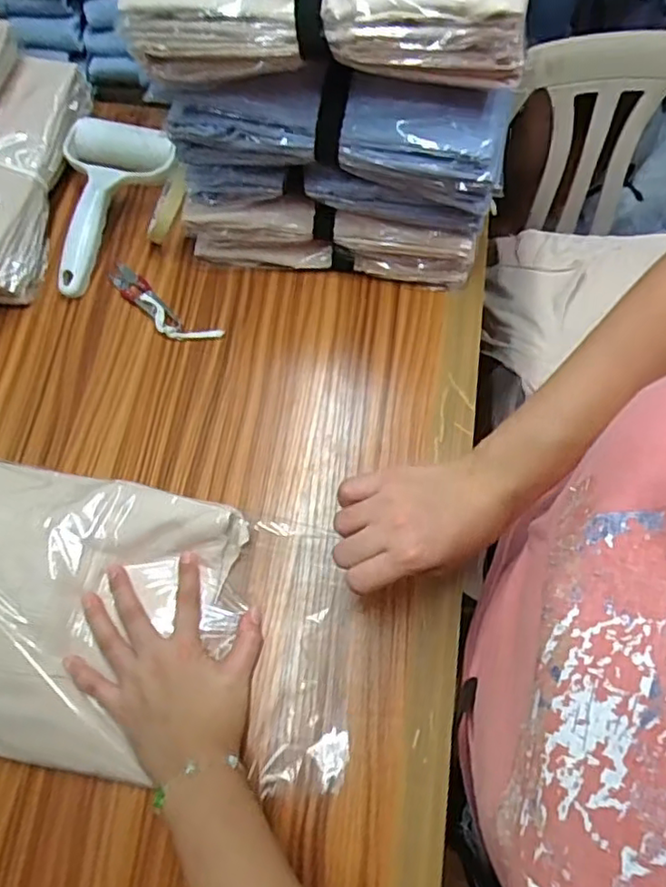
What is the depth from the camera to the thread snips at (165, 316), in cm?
57.2
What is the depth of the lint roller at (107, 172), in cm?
59.8
